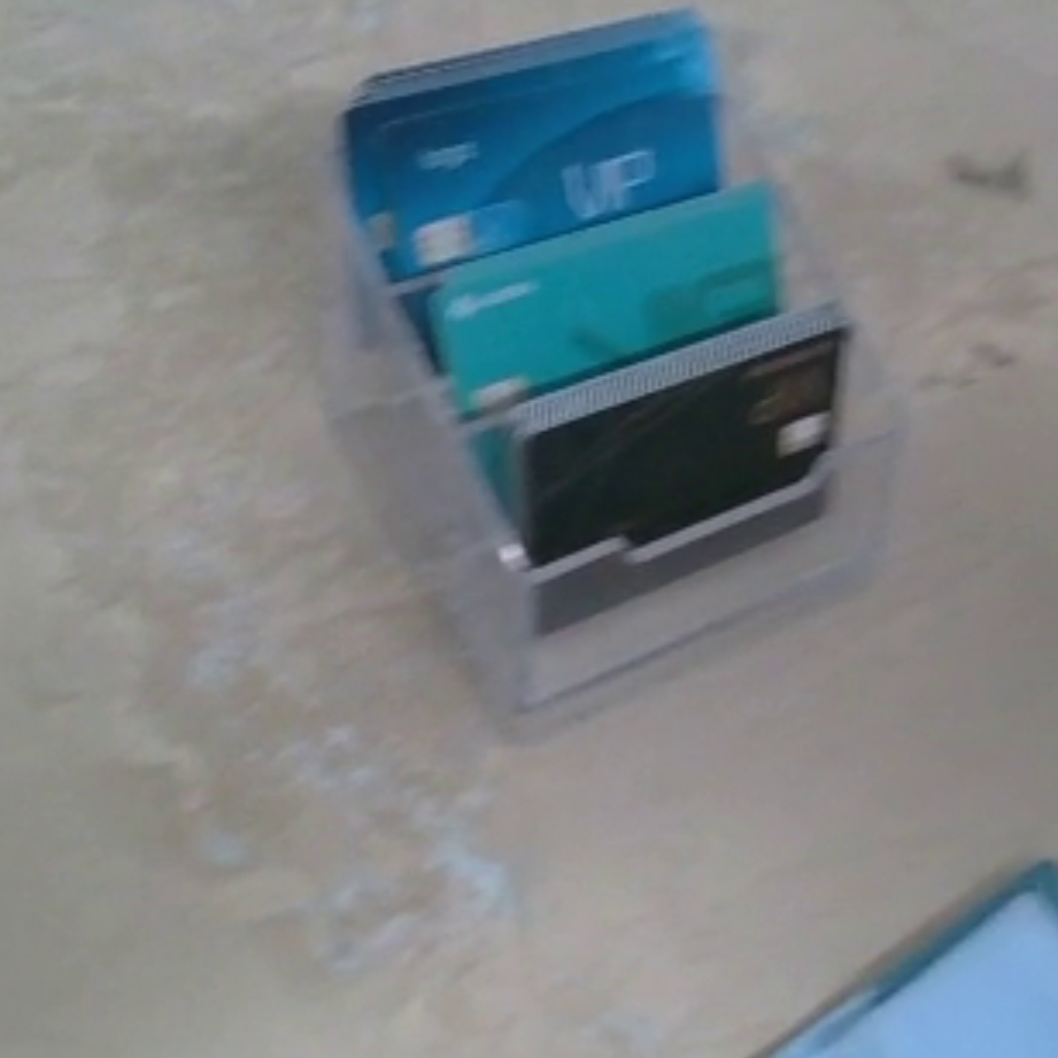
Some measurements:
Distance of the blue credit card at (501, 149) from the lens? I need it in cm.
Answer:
28.7 cm
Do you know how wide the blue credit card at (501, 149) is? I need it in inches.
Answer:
1.5 in
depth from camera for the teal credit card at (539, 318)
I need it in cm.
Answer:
28.7 cm
